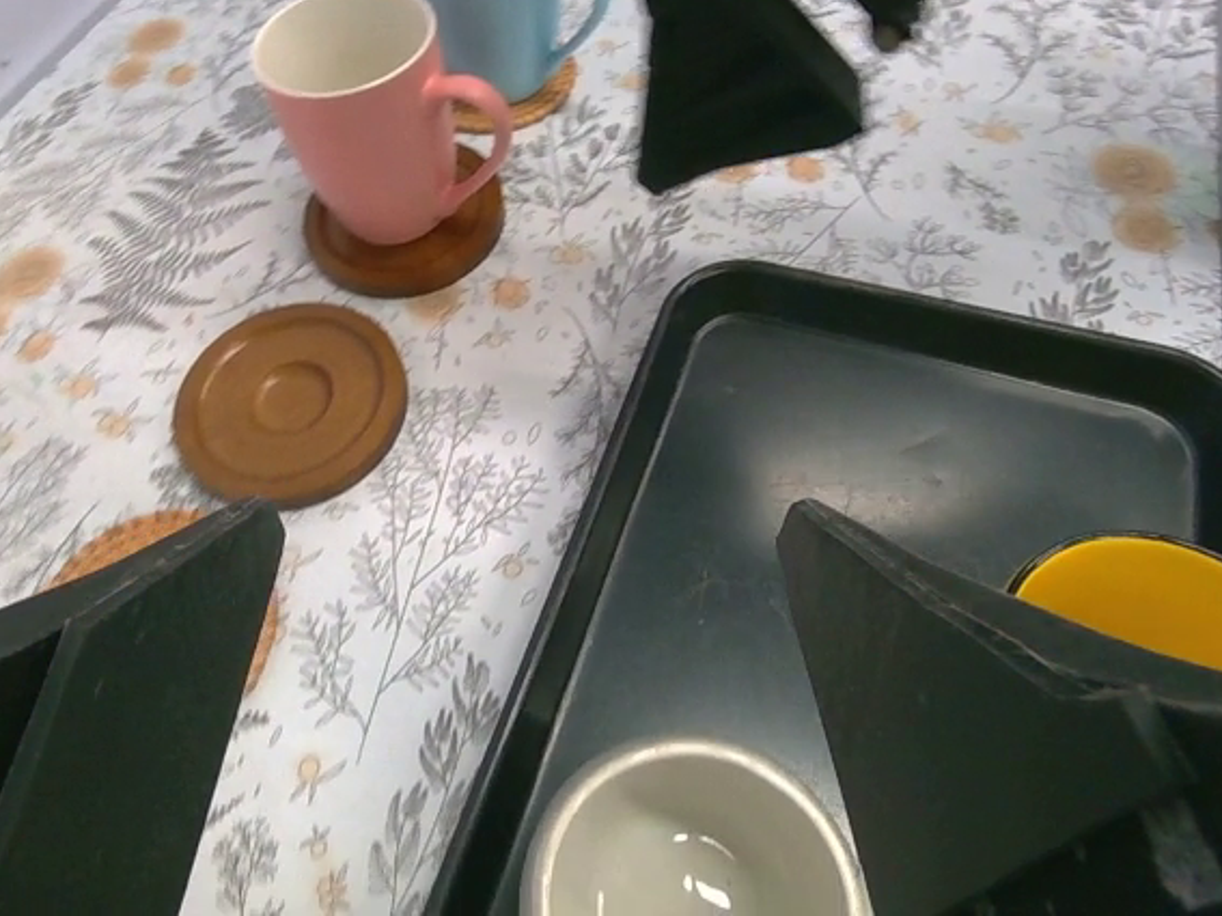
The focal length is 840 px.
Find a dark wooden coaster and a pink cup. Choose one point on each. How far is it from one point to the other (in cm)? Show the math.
Dark wooden coaster: pixel (292, 408), depth: about 39.1 cm
Pink cup: pixel (343, 59), depth: about 40.7 cm
Gap in the image plane: about 17.2 cm
Depth gap = 40.7 - 39.1 = 1.6 cm
Straight-line distance = sqrt(gap in the image plane^2 + depth gap^2) = sqrt(17.2^2 + 1.6^2) = 17.3 cm
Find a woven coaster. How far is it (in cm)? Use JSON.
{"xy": [550, 98], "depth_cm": 48.9}
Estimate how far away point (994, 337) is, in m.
0.360
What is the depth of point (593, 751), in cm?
30.3
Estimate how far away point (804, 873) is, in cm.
21.5
